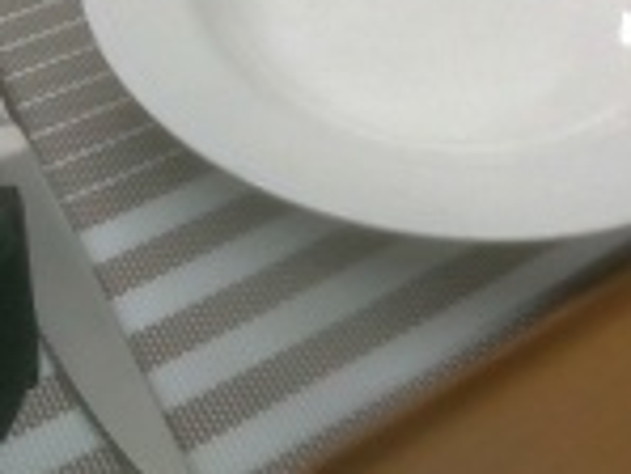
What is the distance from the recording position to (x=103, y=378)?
0.706 ft

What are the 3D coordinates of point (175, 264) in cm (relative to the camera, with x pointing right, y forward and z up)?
(-3.6, 23.7, -0.7)

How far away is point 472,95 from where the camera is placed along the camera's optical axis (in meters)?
0.263

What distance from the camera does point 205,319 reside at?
0.748 feet

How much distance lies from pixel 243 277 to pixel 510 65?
103 millimetres

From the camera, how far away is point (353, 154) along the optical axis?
0.749 feet

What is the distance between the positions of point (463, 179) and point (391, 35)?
0.074 m

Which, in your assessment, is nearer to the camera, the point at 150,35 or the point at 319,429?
the point at 319,429

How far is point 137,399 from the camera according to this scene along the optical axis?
0.697 ft

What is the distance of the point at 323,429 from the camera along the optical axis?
0.214m

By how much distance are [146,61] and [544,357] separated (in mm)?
122

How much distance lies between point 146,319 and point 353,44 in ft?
0.348

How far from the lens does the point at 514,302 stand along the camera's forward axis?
23.4cm

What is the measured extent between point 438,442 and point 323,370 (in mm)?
32

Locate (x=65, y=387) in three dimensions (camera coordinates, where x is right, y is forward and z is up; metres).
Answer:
(-0.058, 0.217, -0.035)

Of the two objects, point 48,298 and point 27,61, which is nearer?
point 48,298

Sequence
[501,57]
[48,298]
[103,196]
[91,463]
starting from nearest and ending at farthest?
[91,463]
[48,298]
[103,196]
[501,57]

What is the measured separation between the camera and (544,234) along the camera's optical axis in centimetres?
20.5

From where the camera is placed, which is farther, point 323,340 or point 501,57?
point 501,57

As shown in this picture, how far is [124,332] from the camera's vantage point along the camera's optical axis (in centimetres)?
22.5

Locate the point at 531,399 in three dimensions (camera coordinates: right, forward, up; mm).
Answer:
(50, 215, -37)

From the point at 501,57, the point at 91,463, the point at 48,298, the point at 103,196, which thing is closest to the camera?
the point at 91,463

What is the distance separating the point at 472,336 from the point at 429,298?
1.4cm
